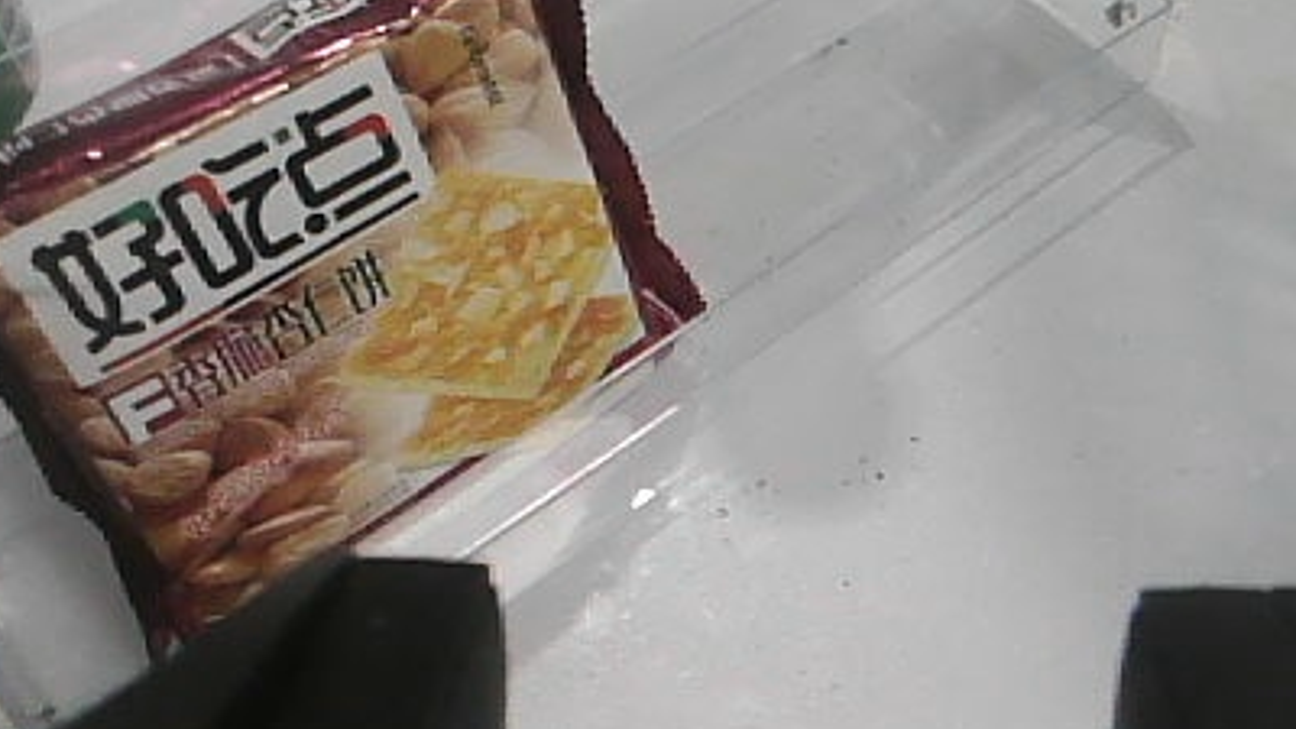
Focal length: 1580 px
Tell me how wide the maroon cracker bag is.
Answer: Just about 13.5 centimetres.
